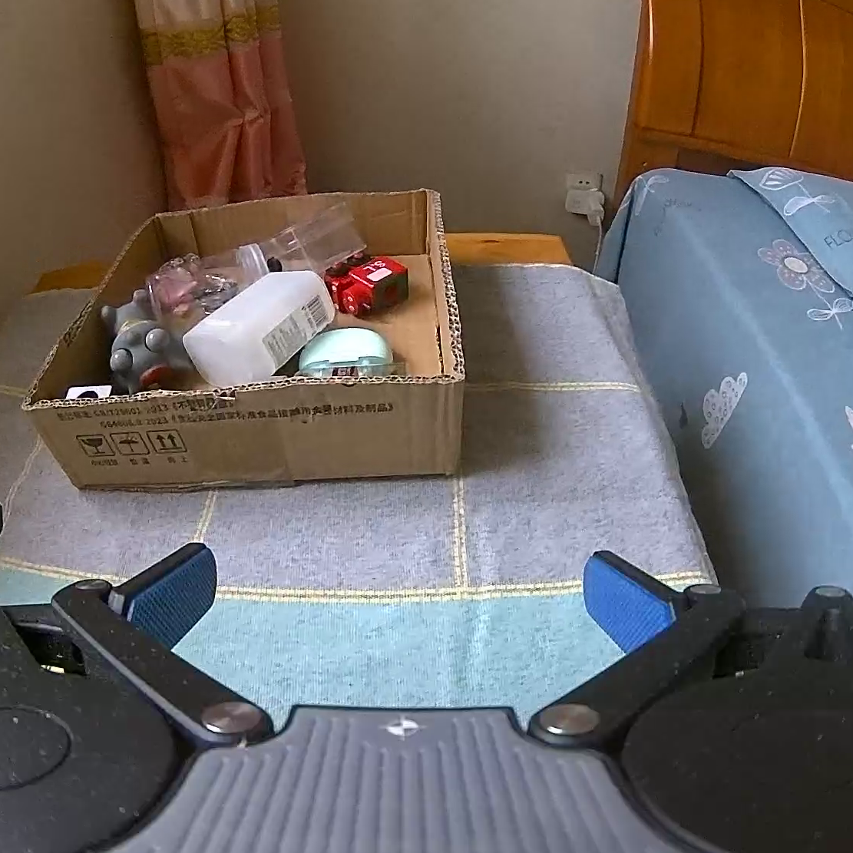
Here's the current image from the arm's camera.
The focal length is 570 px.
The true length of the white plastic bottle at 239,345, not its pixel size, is 102 millimeters.
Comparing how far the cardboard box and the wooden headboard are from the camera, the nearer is the cardboard box.
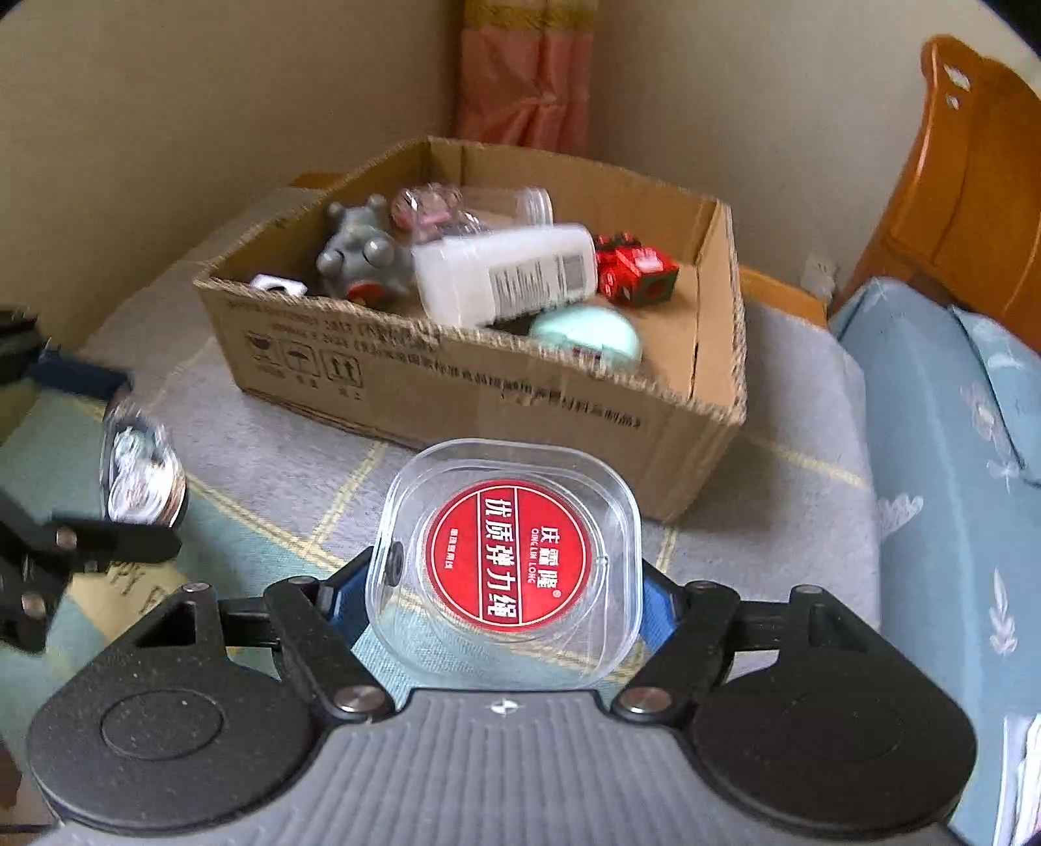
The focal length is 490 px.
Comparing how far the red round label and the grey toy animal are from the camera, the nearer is the red round label.
